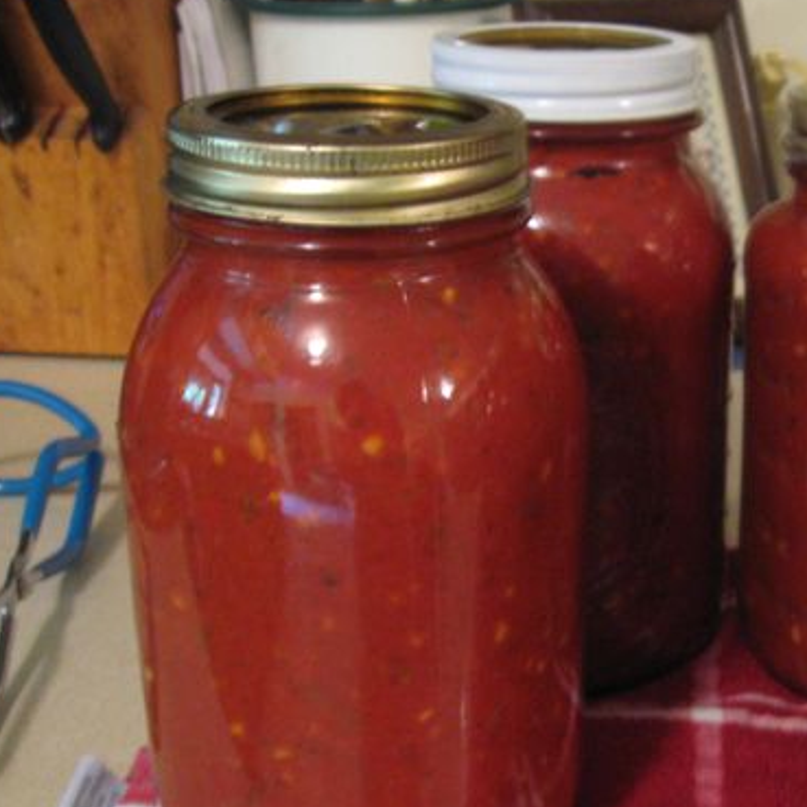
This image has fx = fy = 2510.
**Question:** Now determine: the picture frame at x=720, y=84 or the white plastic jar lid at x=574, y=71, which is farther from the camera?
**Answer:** Looks like the picture frame.

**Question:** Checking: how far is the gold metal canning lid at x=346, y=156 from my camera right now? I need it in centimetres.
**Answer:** About 50.7 centimetres.

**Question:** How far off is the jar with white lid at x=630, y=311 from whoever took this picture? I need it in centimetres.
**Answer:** It's 64.0 centimetres away.

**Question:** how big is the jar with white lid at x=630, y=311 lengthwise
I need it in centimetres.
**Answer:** Around 16.6 centimetres long.

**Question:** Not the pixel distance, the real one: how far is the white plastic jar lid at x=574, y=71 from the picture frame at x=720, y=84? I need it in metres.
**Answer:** My estimate is 0.316 metres.

